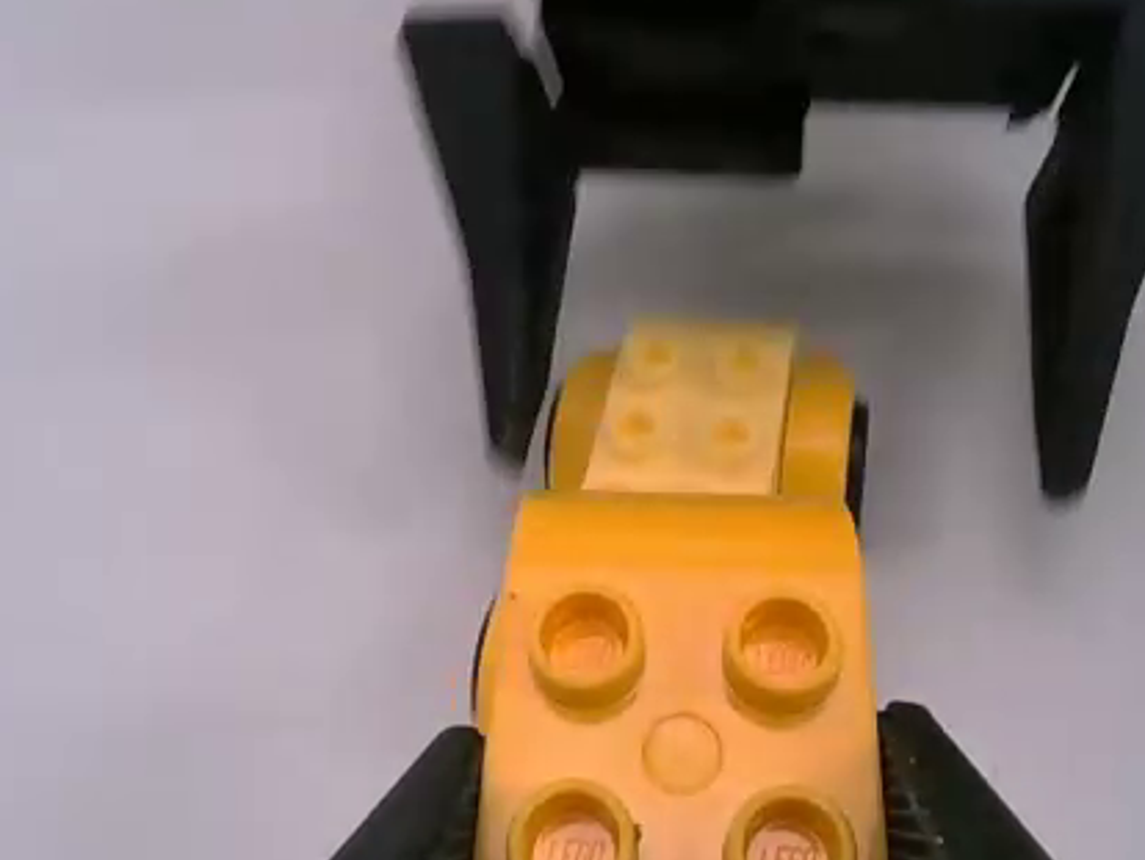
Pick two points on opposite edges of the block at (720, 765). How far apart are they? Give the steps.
Physical span ≈ 3.1 cm
Opposite edges: (485, 765), (878, 765)
Apparent span = 878 - 485 = 393 px
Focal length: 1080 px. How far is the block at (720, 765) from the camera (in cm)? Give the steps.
Depth = focal length * physical span / apparent span = 1080 * 3.1 / 393 = 8.5 cm
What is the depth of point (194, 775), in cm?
19.9
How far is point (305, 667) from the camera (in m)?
0.210
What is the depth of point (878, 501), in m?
0.221
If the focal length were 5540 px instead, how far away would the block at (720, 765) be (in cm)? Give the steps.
Depth = focal length * physical span / apparent span = 5540 * 3.1 / 393 = 43.7 cm
